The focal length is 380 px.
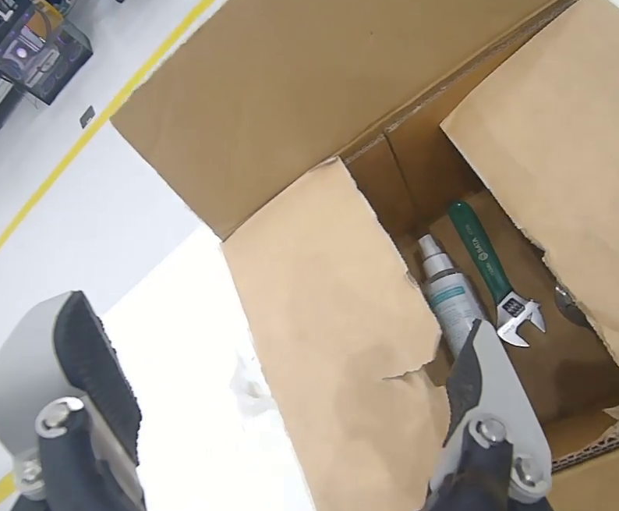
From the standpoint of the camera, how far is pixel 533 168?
21.8cm

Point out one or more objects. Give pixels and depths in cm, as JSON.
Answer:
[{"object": "green-handled adjustable wrench", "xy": [492, 271], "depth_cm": 34.1}, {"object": "white spray bottle", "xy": [447, 296], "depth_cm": 34.1}]

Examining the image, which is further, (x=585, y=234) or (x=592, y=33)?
(x=592, y=33)

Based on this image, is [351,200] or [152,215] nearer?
[351,200]

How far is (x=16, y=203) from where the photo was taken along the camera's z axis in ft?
7.163

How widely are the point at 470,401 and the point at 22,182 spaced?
2839mm

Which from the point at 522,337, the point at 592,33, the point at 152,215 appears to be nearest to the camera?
the point at 592,33

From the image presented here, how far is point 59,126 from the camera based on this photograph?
2.210 metres

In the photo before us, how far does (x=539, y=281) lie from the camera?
1.104ft

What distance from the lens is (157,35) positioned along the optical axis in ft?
6.576

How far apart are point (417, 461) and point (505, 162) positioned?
6.91 inches

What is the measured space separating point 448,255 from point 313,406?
0.731 ft

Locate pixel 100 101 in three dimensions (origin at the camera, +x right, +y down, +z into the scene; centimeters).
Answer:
(-114.6, -84.9, 206.1)

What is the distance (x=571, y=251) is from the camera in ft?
0.641

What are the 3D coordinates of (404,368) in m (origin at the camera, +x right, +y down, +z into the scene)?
(0.053, 0.062, 0.204)

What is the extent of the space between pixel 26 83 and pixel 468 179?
2.817 m

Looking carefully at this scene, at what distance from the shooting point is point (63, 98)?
7.518 feet

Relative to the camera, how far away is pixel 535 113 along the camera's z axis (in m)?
0.228
